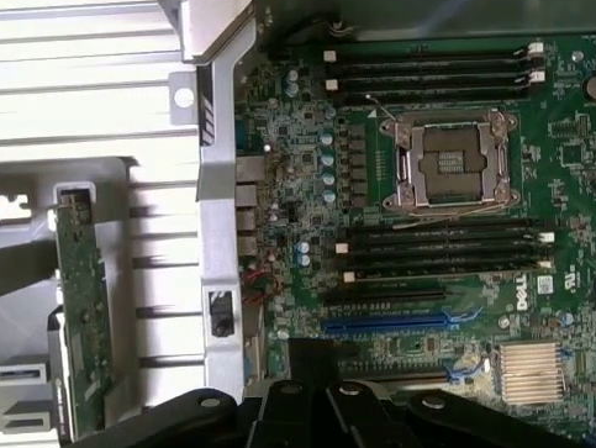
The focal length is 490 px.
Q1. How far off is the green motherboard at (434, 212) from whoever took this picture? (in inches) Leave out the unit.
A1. 14.2

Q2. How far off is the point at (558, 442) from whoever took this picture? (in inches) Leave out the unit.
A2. 3.7

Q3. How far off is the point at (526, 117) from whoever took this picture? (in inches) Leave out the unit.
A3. 14.3

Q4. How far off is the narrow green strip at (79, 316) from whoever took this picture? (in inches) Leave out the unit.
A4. 12.3

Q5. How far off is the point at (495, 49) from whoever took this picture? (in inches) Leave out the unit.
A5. 14.0

